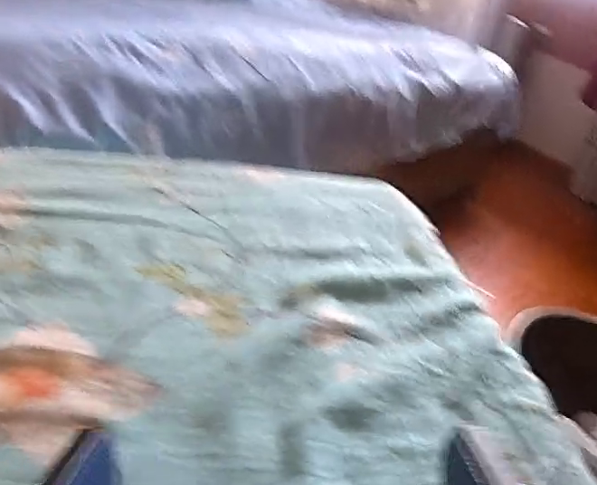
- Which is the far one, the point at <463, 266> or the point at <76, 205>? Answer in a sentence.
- The point at <463, 266> is further away.
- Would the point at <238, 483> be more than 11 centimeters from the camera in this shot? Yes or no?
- yes
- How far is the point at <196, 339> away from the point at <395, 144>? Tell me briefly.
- Somewhere around 96.2 centimeters.
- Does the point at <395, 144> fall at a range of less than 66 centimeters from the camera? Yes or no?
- no
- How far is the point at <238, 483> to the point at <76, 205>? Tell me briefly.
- Somewhere around 27.0 centimeters.
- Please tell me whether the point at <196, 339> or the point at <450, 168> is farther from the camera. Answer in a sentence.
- The point at <450, 168> is the more distant one.
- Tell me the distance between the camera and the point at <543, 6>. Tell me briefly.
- About 237.8 centimeters.
